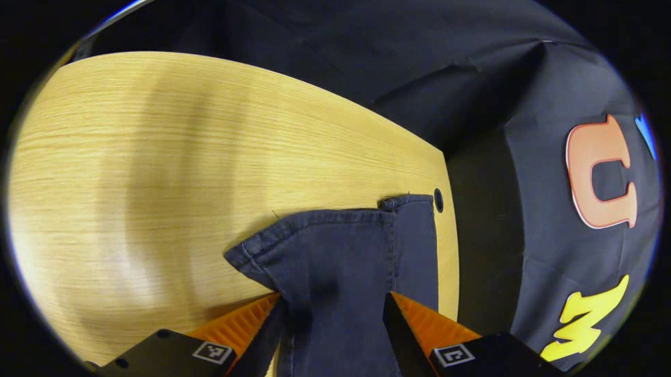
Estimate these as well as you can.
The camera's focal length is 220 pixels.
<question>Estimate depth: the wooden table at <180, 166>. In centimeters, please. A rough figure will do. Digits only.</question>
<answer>12</answer>
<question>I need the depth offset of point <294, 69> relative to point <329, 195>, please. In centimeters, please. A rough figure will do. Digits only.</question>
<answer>27</answer>
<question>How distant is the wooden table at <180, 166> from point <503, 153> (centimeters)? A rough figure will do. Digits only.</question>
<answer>61</answer>
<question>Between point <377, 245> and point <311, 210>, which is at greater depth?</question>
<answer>point <377, 245></answer>
